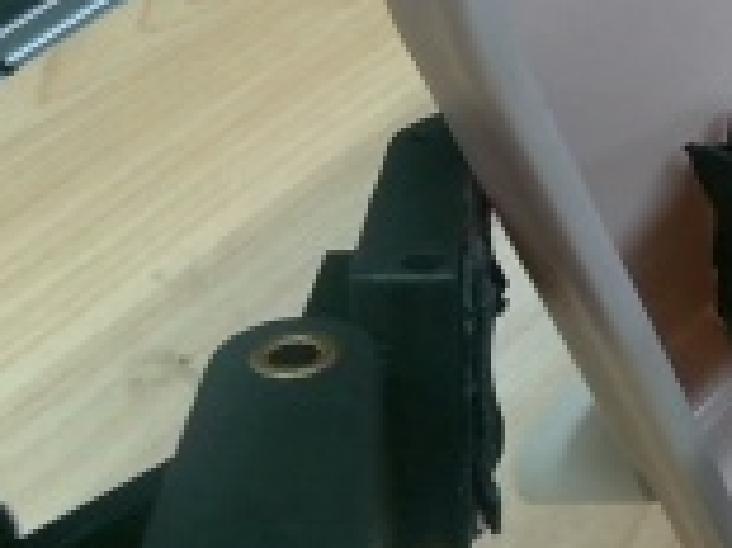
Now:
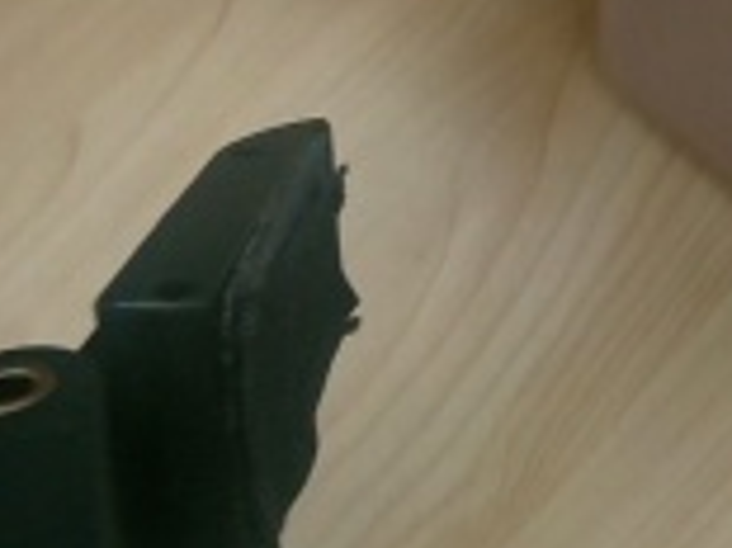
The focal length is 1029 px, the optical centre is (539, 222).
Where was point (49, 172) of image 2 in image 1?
out of view
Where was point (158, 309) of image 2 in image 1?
on the gripper
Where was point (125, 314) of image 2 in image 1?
on the gripper
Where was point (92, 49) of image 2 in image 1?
out of view
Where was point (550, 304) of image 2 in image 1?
out of view
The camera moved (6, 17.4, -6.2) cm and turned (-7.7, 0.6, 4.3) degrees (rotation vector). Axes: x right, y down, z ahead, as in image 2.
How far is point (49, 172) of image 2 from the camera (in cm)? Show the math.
Same point in image 1: out of view, so can't triangulate
Depth by eye ≈ 30.6 cm
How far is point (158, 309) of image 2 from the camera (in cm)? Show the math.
Same point in image 1: it moves with the camera, so can't triangulate
Depth by eye ≈ 7.7 cm
